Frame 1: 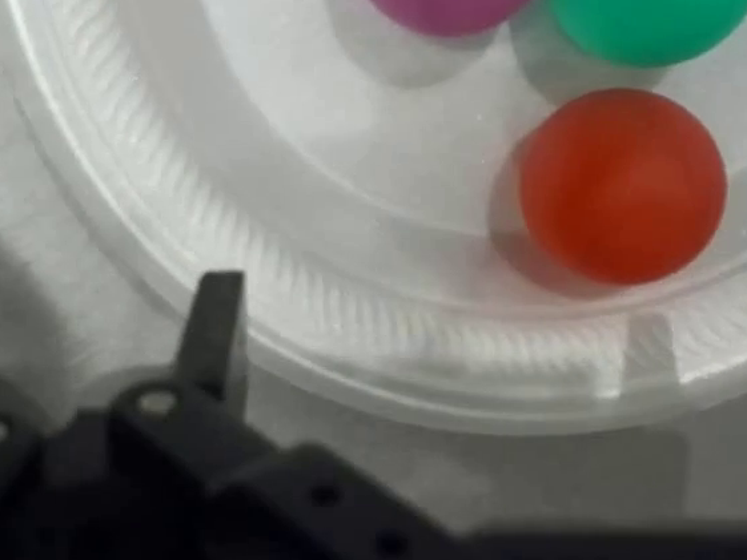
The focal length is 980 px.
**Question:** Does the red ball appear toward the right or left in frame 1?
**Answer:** right

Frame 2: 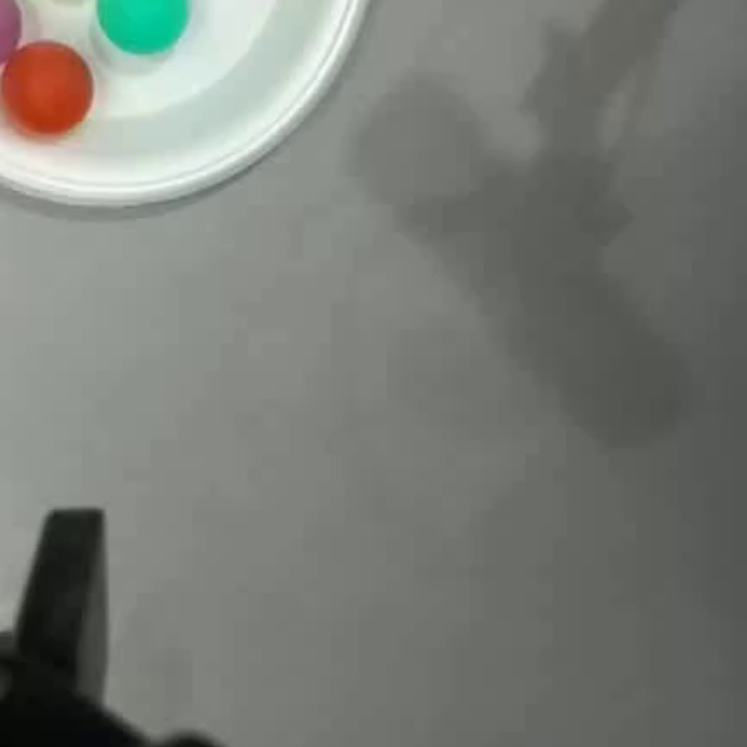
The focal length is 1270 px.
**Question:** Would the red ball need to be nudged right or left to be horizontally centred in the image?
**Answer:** right

